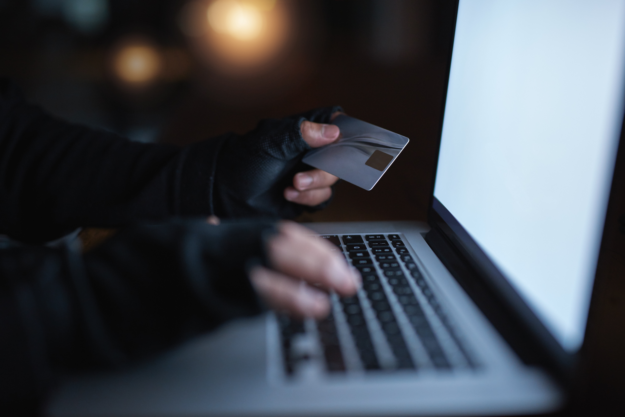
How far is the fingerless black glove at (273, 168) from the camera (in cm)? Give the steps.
Opposite edges: (215, 214), (341, 108)
Physical span: about 14.5 cm
Span in pixels = sqrt((341 - 215)^2 + (214 - 108)^2) = 165 px
Focal length: about 870 px
Depth = focal length * physical span / span in pixels = 870 * 14.5 / 165 = 76.5 cm
